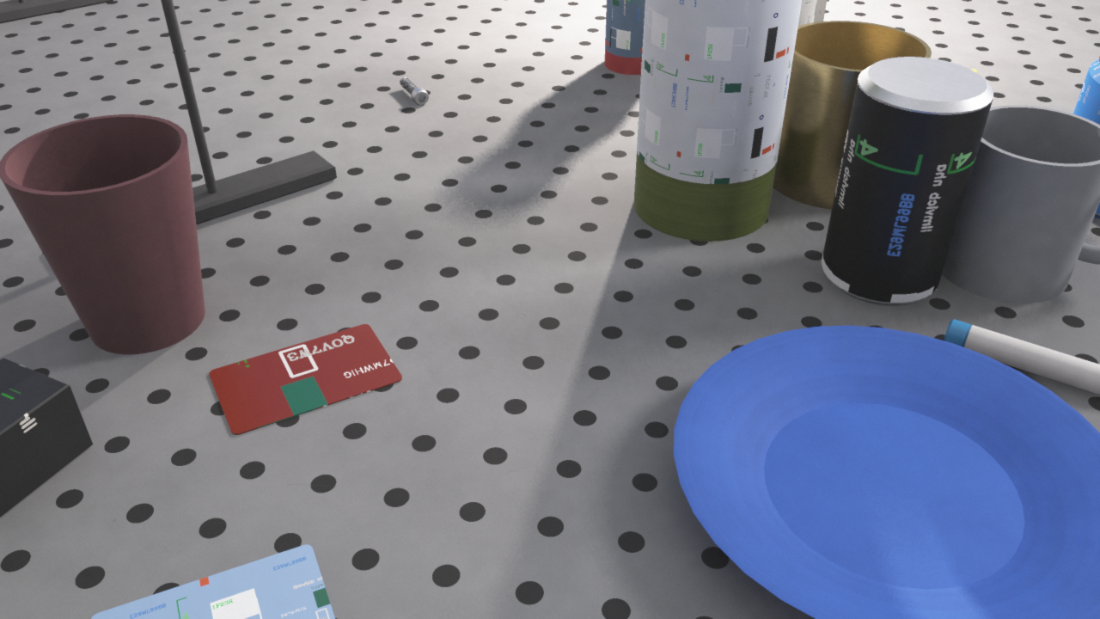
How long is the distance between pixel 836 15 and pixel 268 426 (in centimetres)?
70.8

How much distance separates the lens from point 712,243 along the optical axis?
1.914 ft

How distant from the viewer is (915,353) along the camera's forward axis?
0.47 metres

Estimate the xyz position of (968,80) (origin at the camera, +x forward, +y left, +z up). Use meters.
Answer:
(0.480, -0.212, 0.116)

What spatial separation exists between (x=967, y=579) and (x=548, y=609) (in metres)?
0.17

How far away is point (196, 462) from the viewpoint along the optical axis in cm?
43.3

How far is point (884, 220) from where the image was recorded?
498 millimetres

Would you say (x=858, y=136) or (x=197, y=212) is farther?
(x=197, y=212)

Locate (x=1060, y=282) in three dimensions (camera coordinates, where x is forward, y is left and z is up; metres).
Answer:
(0.530, -0.285, 0.015)

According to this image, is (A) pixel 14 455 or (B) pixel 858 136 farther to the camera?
(B) pixel 858 136

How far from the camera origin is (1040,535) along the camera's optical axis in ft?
1.28

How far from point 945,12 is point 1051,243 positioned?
501 millimetres

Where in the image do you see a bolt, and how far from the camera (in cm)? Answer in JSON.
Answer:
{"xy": [415, 91], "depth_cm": 74.4}

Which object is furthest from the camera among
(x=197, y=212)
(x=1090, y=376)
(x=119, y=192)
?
(x=197, y=212)

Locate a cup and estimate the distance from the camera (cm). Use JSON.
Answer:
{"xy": [117, 229], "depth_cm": 44.5}

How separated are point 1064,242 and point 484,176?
1.174 feet

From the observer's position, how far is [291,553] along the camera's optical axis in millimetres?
390

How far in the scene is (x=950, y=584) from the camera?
37.3 centimetres

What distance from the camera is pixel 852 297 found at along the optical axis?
0.54 metres
